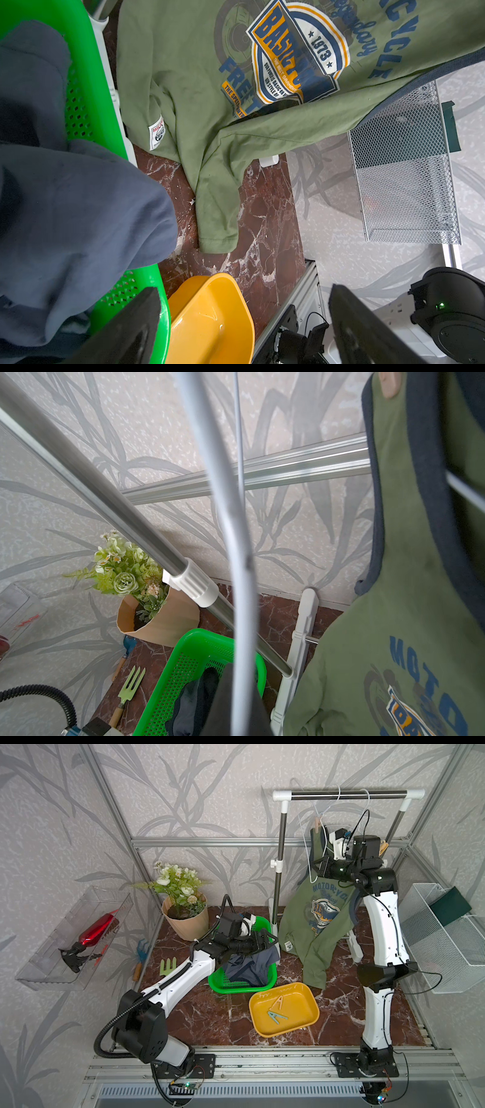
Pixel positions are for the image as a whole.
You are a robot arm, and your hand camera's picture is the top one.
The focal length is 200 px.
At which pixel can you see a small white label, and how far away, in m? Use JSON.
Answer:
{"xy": [156, 132], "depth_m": 0.283}

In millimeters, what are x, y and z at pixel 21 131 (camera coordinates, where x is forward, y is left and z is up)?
(152, 164, 35)

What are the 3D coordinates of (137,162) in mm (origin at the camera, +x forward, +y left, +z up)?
(290, 148, 26)

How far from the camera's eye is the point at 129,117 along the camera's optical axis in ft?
0.827

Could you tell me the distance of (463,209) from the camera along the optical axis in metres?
0.501

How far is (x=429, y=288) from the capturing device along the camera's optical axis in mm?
282

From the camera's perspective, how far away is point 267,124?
336 millimetres

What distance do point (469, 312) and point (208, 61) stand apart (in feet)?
1.505

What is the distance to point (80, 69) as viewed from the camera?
0.566 ft

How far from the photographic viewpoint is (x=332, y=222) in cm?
68.3

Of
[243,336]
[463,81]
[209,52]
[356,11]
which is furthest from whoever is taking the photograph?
[463,81]

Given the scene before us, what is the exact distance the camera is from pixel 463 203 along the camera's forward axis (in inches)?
19.63

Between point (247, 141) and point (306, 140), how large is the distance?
0.323ft

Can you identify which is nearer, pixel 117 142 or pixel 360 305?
pixel 360 305

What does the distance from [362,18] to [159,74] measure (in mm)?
277

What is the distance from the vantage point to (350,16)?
10.03 inches

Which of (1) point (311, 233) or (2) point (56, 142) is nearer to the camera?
(2) point (56, 142)

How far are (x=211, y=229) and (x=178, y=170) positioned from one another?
10.9 cm
